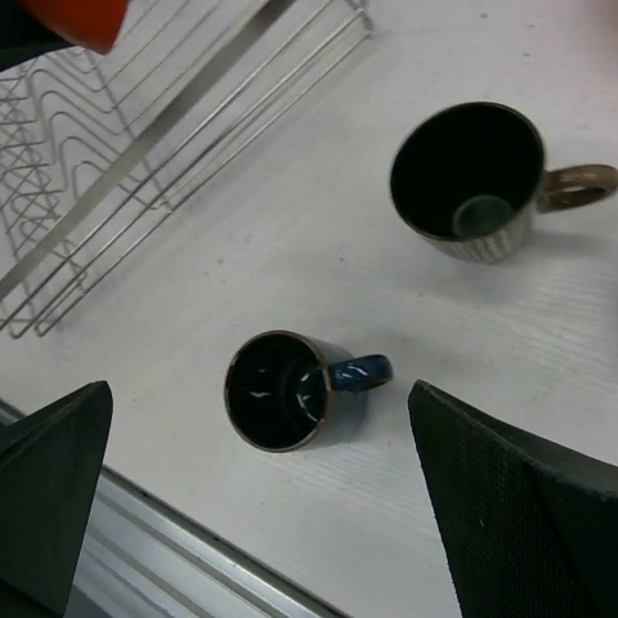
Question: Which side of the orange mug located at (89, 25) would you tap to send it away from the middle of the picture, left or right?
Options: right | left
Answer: right

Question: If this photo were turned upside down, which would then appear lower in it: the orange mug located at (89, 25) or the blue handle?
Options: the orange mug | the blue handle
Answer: the orange mug

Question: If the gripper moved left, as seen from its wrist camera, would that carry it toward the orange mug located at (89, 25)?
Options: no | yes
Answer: yes

